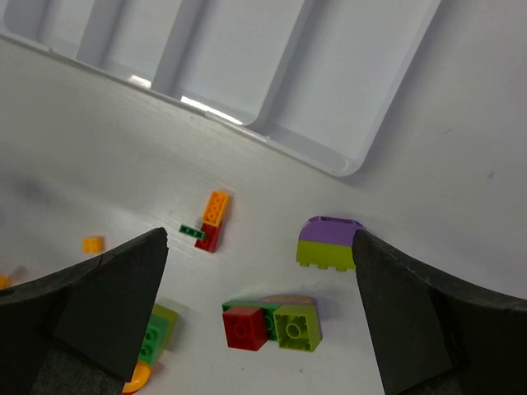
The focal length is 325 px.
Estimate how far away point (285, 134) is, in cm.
30.5
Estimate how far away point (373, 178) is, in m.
0.297
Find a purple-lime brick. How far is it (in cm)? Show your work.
Pixel: (329, 239)
Edge pixels: (326, 268), (333, 217)
Apparent size = √((333 - 326)² + (268 - 217)²) = 51 px
Actual size ≈ 4.4 cm
Distance from the camera = focal length × actual size / apparent size = 325 × 4.4 / 51 = 28.0 cm
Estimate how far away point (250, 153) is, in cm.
31.3
